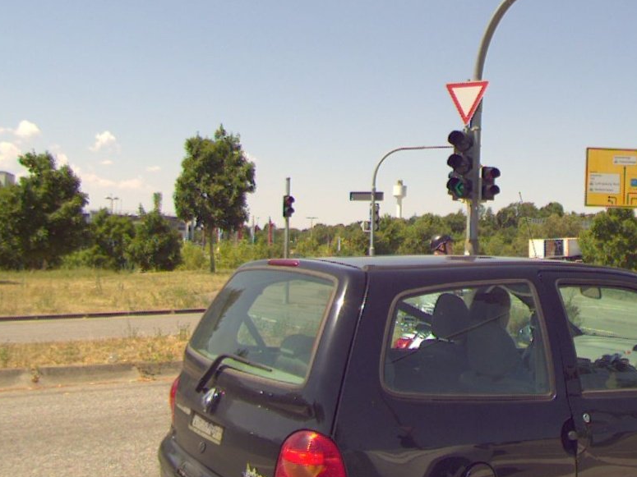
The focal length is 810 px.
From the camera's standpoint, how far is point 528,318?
9.79 ft

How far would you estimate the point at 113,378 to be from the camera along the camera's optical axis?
27.3 ft

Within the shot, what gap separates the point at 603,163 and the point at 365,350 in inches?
1856

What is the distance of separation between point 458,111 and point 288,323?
38.9 feet

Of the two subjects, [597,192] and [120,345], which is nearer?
[120,345]

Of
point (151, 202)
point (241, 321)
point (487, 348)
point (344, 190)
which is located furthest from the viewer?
point (151, 202)

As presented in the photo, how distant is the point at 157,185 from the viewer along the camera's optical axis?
55.0 metres

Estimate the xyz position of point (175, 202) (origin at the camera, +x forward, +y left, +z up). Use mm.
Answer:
(45216, 7544, 1857)

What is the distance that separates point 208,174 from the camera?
1802 inches

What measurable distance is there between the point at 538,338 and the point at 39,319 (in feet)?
37.7

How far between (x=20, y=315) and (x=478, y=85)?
29.8 ft

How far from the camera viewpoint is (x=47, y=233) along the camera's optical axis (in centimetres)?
4324

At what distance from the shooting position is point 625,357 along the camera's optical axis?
389 centimetres

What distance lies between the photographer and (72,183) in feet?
149

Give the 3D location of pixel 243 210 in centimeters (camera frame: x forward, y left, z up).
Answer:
(4641, 402, 148)

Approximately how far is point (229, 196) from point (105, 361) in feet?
120

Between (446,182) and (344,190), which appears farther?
(344,190)

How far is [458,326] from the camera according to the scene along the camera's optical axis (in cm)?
322

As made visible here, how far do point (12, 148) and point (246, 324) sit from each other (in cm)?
4272

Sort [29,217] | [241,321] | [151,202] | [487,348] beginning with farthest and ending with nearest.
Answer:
[151,202] > [29,217] > [487,348] > [241,321]

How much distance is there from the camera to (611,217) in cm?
5768

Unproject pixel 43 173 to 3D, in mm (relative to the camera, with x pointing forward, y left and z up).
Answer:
(43920, 13890, 3212)

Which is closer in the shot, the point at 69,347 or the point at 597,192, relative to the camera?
the point at 69,347
